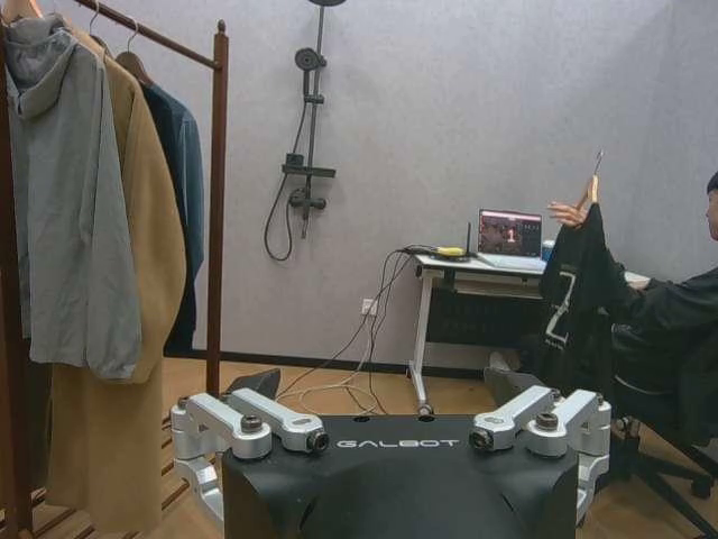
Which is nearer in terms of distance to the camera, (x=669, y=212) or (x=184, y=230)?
(x=184, y=230)

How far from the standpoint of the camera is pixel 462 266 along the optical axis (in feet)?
6.43

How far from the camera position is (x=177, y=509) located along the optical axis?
1.35m

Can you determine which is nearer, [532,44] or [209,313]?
[209,313]

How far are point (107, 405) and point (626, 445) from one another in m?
1.70

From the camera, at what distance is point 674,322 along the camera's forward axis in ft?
4.13

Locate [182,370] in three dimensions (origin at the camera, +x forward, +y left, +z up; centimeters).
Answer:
(236.6, 95.8, -50.8)

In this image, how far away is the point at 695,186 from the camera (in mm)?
2048

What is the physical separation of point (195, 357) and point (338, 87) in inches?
65.51

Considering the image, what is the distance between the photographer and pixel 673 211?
2163mm

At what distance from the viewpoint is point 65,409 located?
40.48 inches

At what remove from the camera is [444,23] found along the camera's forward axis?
7.411 feet

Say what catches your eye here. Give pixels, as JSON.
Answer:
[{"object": "garment", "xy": [574, 280]}]

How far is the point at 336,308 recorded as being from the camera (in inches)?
98.70

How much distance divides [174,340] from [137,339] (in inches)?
10.08

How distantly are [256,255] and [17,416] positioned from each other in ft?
5.01

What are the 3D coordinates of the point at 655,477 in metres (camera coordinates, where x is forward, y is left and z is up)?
(1.571, -1.057, -0.726)

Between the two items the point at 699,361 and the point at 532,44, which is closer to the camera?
the point at 699,361
